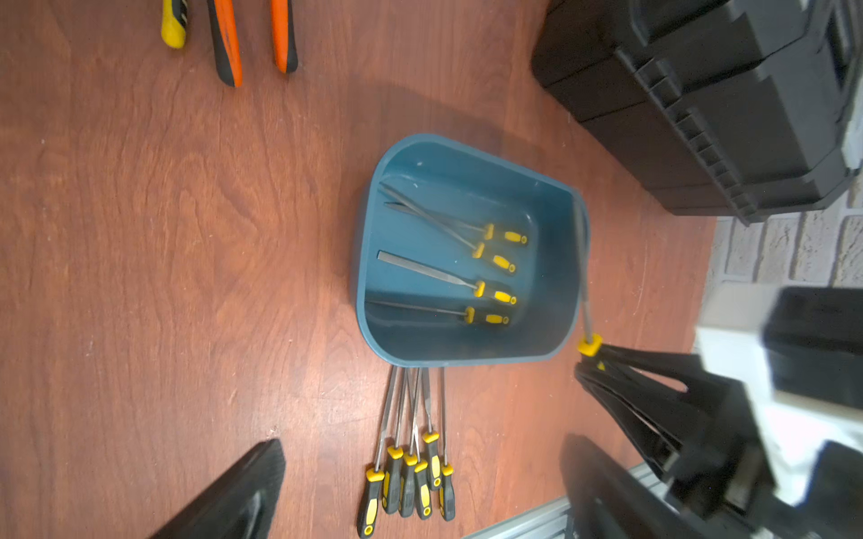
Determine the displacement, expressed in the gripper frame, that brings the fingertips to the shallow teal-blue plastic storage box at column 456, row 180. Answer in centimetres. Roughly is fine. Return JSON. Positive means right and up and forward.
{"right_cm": 3, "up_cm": 3, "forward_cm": 25}
